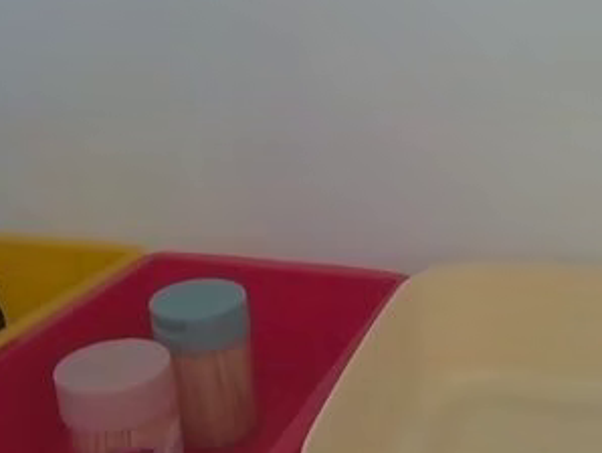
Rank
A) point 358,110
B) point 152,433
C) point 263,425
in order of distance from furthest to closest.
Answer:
point 358,110 → point 263,425 → point 152,433

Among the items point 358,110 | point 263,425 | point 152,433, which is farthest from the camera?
point 358,110

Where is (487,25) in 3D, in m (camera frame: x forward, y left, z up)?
(0.472, -0.111, 0.118)

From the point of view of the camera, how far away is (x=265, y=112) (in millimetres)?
542

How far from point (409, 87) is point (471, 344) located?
164 millimetres

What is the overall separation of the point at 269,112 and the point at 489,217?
0.159m

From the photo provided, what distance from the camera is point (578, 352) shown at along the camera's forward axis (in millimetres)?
453

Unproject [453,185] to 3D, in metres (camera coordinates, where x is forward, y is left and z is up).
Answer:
(0.510, -0.099, 0.027)

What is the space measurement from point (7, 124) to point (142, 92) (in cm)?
11.3

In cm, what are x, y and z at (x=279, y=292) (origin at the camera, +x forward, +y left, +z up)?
(49.6, 1.2, -4.1)

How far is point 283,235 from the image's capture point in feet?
1.850

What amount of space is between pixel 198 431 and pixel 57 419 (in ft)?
0.248

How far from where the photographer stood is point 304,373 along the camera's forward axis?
0.492m

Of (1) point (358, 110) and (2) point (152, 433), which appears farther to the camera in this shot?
(1) point (358, 110)

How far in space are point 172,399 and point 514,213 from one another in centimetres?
25.4

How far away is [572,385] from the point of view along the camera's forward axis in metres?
0.455

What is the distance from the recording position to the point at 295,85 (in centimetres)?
52.8

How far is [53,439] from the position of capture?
43.0 cm

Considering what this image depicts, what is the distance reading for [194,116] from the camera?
0.561 metres

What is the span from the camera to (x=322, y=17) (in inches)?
19.97

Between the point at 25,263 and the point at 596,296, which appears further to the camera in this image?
the point at 25,263

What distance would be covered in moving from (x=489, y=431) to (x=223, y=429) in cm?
14.5

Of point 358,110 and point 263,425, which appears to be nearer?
point 263,425
